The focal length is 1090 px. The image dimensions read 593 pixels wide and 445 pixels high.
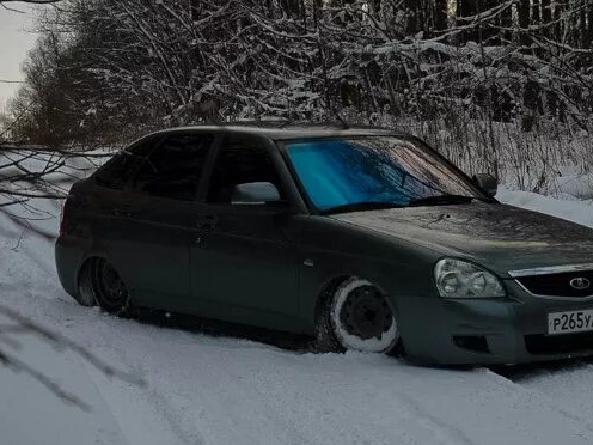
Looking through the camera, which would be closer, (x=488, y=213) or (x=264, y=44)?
(x=488, y=213)

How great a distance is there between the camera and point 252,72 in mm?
24567

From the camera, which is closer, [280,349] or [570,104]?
[280,349]

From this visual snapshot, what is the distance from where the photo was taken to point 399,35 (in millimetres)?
18675

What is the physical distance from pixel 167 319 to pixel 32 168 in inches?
227

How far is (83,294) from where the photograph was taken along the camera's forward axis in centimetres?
893

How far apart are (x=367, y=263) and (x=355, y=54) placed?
12.8 m

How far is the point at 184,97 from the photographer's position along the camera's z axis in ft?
87.6

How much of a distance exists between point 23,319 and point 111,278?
20.9 feet

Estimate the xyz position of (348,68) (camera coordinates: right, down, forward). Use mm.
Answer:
(930, -2743, 19522)

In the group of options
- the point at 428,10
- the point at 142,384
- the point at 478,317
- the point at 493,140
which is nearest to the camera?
the point at 142,384

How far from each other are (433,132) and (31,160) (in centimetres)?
1428

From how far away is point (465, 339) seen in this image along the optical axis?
20.9 feet

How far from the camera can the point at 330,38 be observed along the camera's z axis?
1949 cm

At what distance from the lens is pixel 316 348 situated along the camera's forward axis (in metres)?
7.02

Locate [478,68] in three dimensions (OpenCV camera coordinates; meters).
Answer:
(2.73, -2.30, 16.31)

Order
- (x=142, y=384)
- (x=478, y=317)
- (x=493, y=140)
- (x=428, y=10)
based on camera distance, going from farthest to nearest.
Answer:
1. (x=428, y=10)
2. (x=493, y=140)
3. (x=478, y=317)
4. (x=142, y=384)

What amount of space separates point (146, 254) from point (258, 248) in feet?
4.09

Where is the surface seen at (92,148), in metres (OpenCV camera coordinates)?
(-0.58, -0.21, 3.11)

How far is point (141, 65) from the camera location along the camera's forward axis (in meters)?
33.2

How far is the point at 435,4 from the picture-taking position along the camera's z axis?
871 inches

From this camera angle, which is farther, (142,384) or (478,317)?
(478,317)

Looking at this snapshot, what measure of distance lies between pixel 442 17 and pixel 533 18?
2.29m
